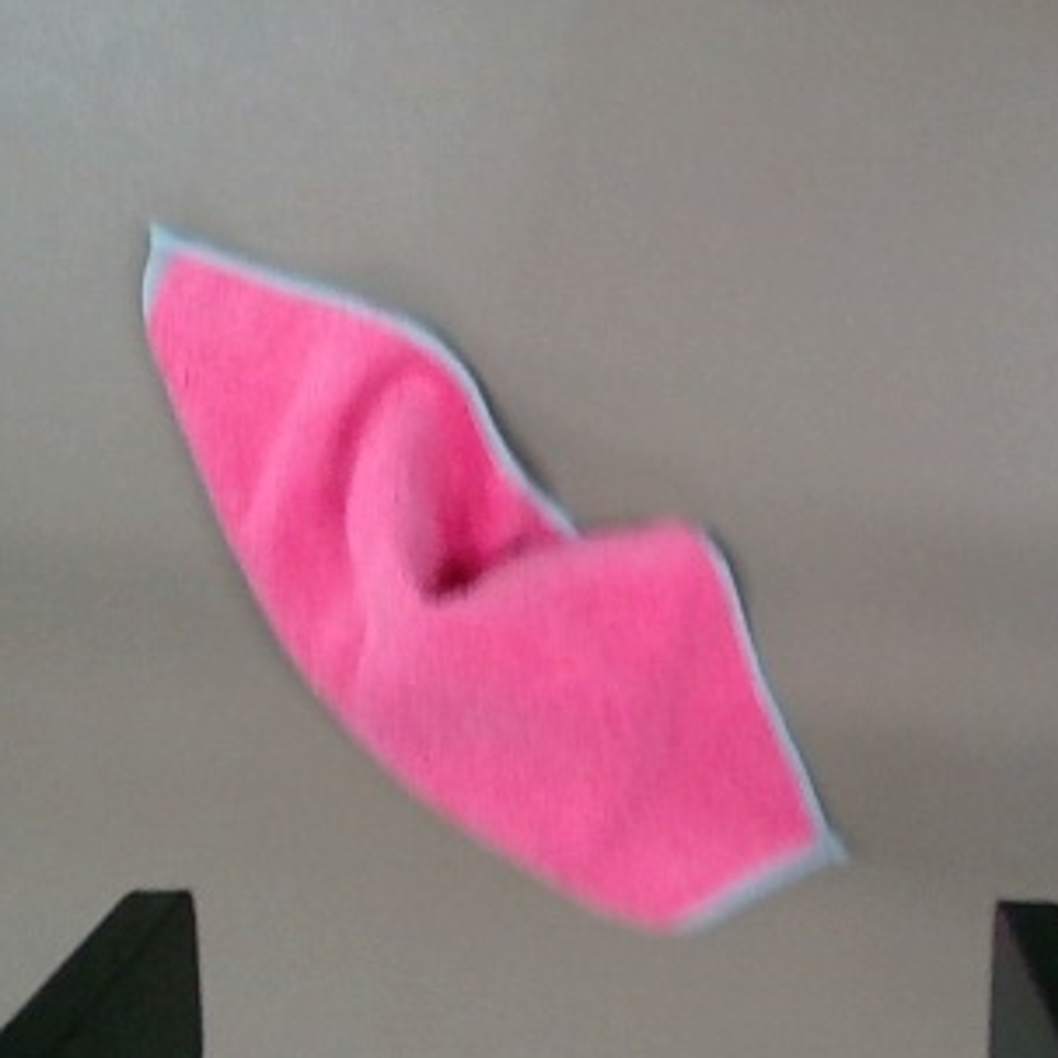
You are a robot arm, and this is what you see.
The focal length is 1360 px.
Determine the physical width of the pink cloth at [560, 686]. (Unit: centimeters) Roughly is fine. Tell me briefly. The pink cloth at [560, 686] has a width of 10 cm.
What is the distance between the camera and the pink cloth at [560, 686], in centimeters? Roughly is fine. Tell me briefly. From where the picture was taken, the pink cloth at [560, 686] is about 43 cm away.
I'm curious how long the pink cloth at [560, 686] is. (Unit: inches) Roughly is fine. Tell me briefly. In real life, the pink cloth at [560, 686] is about 11 in long.
